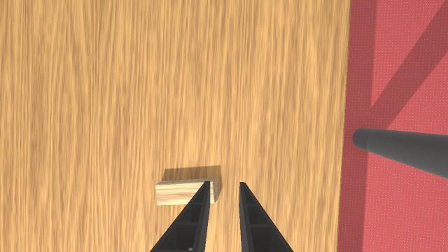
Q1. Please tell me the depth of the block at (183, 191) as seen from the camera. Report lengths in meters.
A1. 0.403 meters

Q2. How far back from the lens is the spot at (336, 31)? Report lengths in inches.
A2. 14.8 inches

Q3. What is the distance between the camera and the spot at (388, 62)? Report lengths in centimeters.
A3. 100.4 centimeters

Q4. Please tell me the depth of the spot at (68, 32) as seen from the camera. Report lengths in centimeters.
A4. 46.6 centimeters

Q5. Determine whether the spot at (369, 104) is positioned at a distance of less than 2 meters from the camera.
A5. yes

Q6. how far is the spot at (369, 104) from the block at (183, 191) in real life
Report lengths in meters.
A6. 0.921 meters

